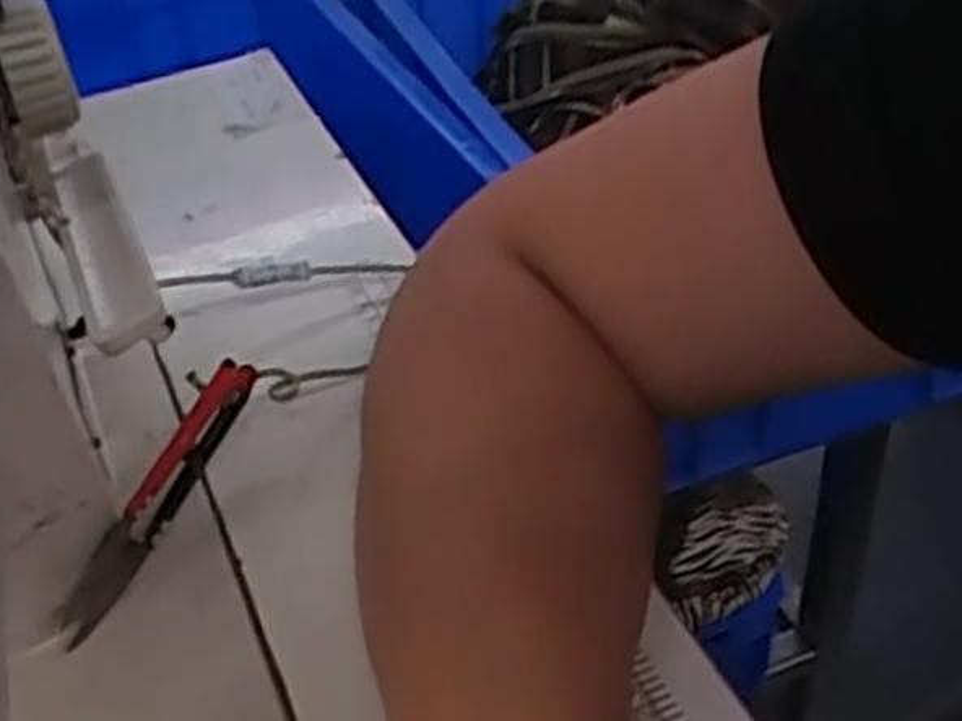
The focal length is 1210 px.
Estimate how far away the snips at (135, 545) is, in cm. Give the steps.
Edges: (255, 367), (65, 648)
True span: about 10.8 cm
Apparent span = sqrt((255 - 65)^2 + (648 - 367)^2) = 339 px
Depth = focal length * true span / apparent span = 1210 * 10.8 / 339 = 38.5 cm
